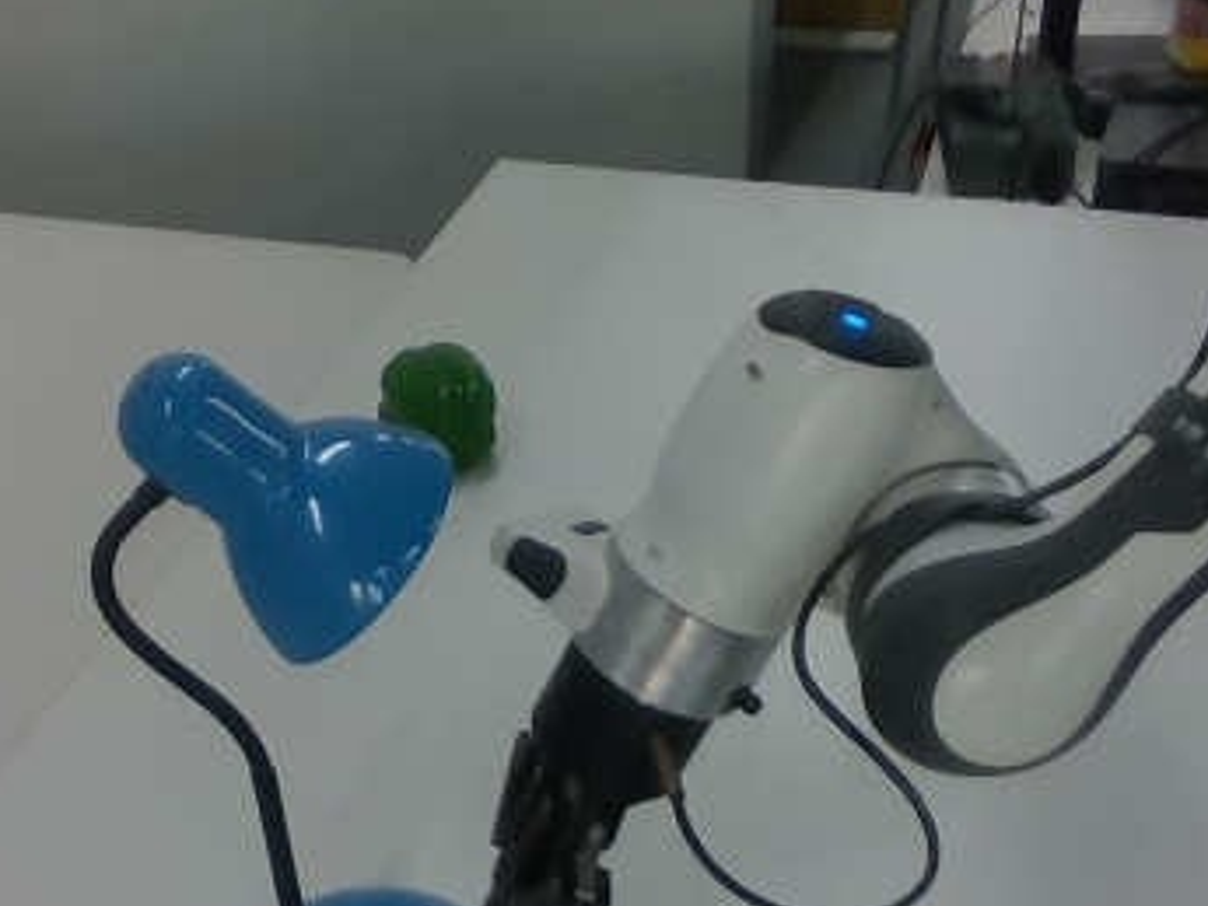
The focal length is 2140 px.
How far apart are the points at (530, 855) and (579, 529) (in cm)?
15.3
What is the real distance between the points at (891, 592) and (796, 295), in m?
0.129
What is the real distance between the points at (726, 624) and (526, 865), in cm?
16.4
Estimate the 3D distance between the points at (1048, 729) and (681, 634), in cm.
15.6
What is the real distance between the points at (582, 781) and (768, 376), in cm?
20.1
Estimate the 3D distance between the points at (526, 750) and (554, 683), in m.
0.089
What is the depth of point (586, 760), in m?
0.933
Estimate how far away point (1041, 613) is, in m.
0.802
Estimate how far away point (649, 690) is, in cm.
90.4
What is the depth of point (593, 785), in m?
0.937
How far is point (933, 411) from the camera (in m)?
0.863
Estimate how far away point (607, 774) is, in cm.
93.4
